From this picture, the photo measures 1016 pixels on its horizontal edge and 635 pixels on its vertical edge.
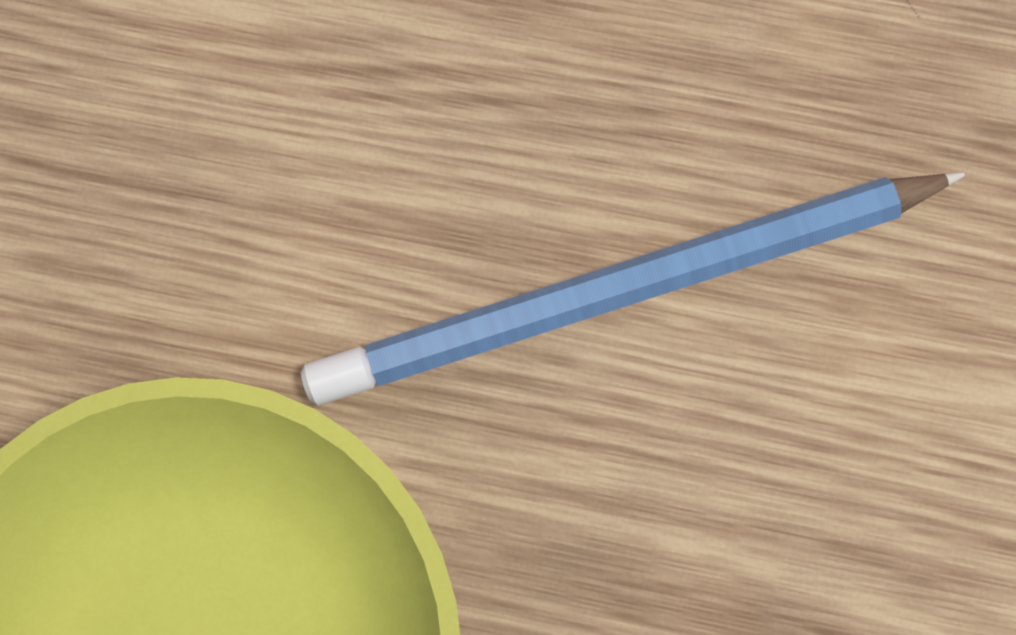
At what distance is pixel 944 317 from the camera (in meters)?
0.259

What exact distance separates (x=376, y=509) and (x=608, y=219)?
0.214ft

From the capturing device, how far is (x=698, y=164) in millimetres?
265

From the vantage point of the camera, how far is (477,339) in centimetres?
25.6

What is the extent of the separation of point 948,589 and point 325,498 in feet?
0.342

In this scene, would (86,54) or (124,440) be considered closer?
(124,440)

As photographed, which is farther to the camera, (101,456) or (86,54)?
(86,54)

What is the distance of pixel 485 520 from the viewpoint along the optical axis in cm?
25.9

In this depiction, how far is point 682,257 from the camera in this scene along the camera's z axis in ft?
0.840

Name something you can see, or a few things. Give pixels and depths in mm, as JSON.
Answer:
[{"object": "pencil", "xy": [617, 286], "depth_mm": 256}]

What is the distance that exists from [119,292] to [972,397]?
148 millimetres

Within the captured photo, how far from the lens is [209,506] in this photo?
25.7 centimetres

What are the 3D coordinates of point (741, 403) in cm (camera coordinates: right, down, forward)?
(4.0, 1.5, 25.9)

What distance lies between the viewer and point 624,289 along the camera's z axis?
0.256m

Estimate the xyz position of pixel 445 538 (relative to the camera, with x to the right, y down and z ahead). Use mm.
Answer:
(-11, 38, 259)

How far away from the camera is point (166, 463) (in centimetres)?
25.3

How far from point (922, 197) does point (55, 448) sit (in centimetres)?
14.9
